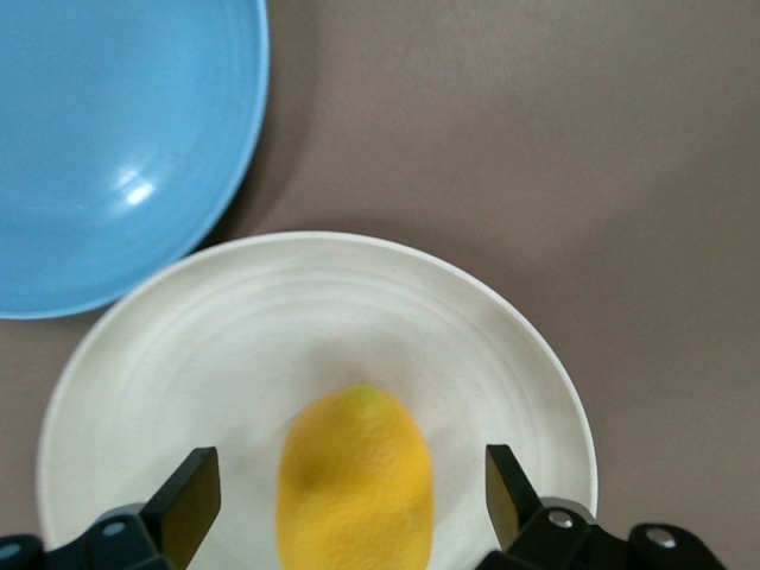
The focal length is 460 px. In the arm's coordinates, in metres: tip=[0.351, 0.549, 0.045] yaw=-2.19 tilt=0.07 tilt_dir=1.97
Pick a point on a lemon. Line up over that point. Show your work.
Lemon: at (350, 495)
Where the gripper would land: (352, 454)
Gap right in the image ~ 0.000 m
Gap up in the image ~ -0.007 m
Image right, in the arm's axes = (cos(yaw), sin(yaw)) = (cos(-2.19), sin(-2.19)) = (-0.580, -0.814)
Image up, in the arm's axes = (-sin(yaw), cos(yaw)) = (0.814, -0.580)
Move = gap right * image right + gap up * image up = 0.000 * (-0.580, -0.814) + (-0.007) * (0.814, -0.580) = (-0.006, 0.004) m
Goal = tip + move = (0.351, 0.549) + (-0.006, 0.004) = (0.345, 0.553) m
Length of the move = sqrt((-0.006)**2 + 0.004**2) = 0.007 m
Already lined up (within 0.02 m)? 0.007 < 0.02, so yes
